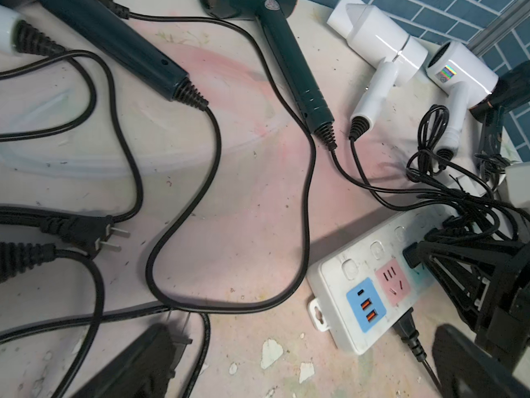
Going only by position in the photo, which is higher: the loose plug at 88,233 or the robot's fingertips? the loose plug at 88,233
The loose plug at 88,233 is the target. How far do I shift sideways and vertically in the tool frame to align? left 14.7cm, then down 3.4cm
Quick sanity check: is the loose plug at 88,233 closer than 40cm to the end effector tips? yes
